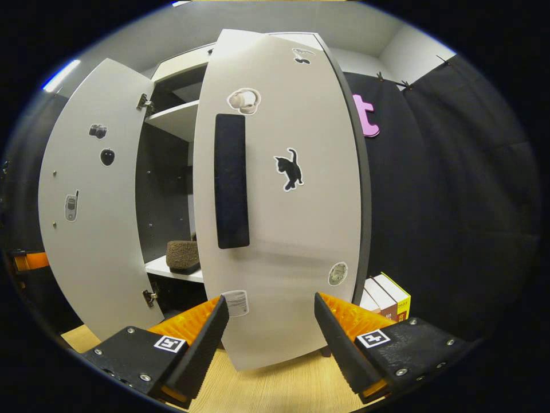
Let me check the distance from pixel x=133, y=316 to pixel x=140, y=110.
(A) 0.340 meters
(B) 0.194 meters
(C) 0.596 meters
(C) 0.596 meters
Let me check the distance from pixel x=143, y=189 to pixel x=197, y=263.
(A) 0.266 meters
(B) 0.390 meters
(A) 0.266 meters
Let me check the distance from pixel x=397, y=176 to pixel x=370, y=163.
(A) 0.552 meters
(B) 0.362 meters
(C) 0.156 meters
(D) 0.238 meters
(C) 0.156 meters
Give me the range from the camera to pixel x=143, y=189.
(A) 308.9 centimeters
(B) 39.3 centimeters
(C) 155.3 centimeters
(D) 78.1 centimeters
(B) 39.3 centimeters
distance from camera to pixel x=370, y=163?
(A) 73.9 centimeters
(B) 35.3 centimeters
(A) 73.9 centimeters
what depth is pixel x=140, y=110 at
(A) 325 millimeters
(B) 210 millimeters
(A) 325 millimeters
